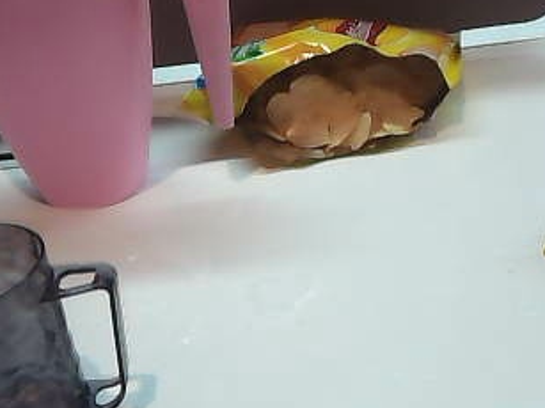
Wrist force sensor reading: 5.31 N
What's the range from the camera to the spot at pixel <231, 213>? Write numbers in words. Five hundred sixty-five millimetres.
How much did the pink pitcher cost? I can't tell the pink pitcher's price from a photo.
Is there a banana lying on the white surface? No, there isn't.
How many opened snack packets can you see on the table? There is one opened snack packet.
How far is the spot at pixel <231, 213> away from the open snack bag at <341, 91>? Write numbers in words. One hundred forty-six millimetres.
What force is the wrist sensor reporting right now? 5.31 N
